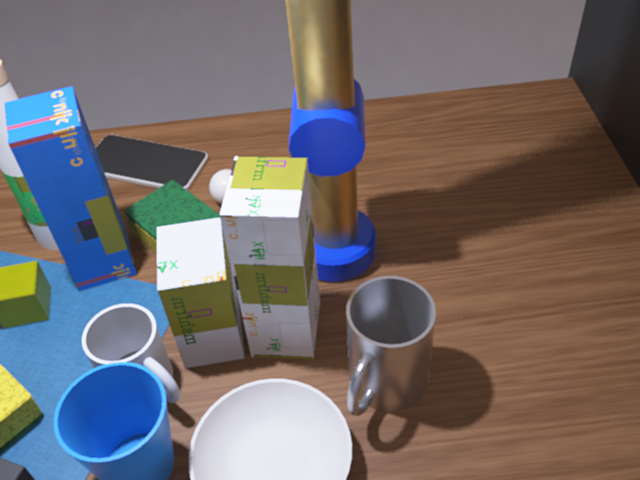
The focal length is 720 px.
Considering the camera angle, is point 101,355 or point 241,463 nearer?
point 241,463

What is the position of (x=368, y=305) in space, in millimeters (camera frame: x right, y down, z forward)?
(45, 60, 662)

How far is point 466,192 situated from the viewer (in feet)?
2.828

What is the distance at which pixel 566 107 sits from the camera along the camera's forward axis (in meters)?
0.962

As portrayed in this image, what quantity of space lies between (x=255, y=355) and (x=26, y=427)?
223 millimetres

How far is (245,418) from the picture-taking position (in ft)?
2.163

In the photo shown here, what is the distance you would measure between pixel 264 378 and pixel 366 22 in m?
1.821

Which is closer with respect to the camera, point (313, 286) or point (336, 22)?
point (336, 22)

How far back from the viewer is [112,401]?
0.628 m

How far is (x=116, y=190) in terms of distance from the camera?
898mm

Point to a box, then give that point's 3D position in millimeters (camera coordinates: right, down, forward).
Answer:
(69, 186), at (-240, -51, 687)

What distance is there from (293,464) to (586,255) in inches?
15.50

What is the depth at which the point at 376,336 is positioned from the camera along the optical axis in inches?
27.71

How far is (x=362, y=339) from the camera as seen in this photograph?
1.967 feet

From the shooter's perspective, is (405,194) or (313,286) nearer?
(313,286)

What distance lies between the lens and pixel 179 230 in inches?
26.35

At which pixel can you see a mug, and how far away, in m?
[389, 364], 0.610 m

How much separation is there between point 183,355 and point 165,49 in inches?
69.12

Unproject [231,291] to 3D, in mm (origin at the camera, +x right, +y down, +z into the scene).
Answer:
(-83, 48, 673)
